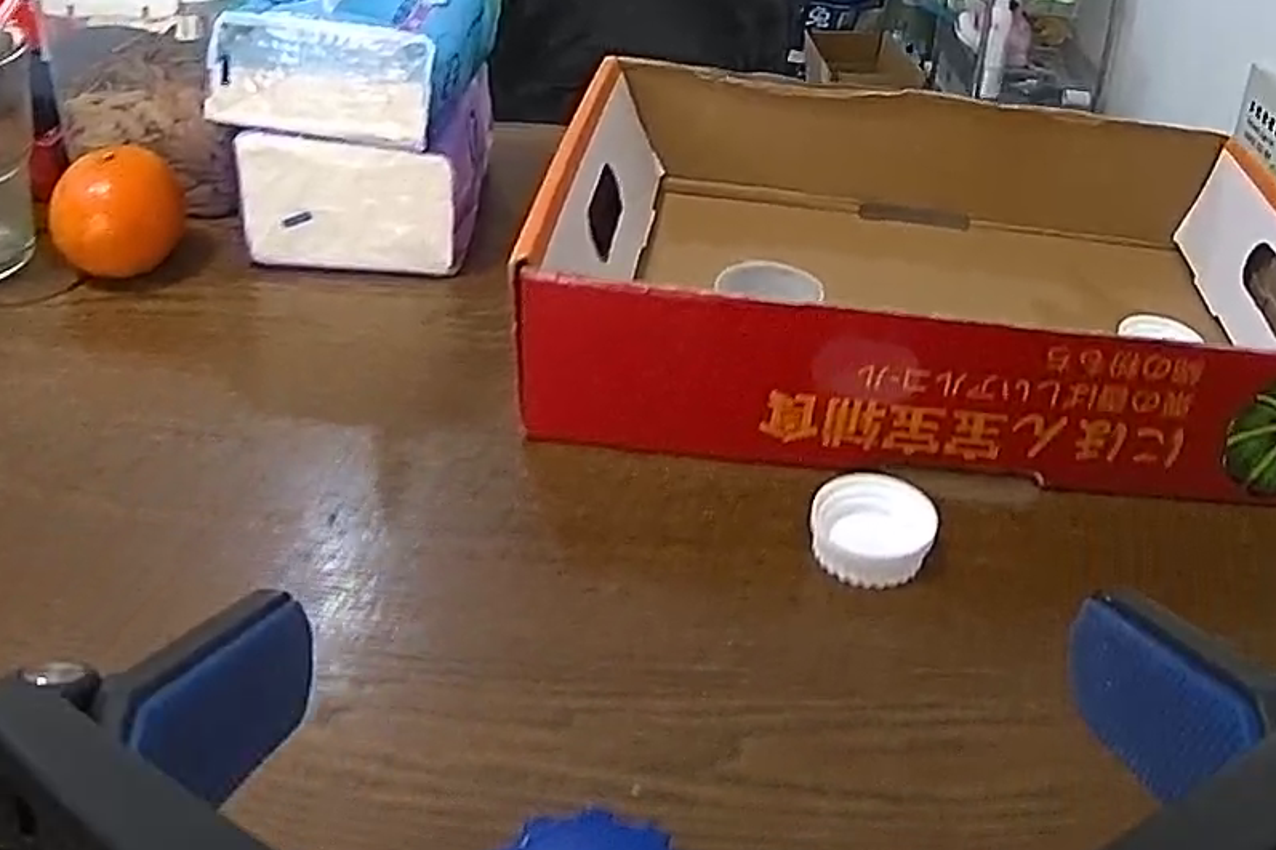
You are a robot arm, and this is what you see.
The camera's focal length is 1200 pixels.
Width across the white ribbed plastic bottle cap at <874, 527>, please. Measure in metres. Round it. That'd be about 0.04m.
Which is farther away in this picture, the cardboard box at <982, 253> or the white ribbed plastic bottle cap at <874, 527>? That's the cardboard box.
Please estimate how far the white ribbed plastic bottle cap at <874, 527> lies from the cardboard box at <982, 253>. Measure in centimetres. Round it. Estimated: 24cm.
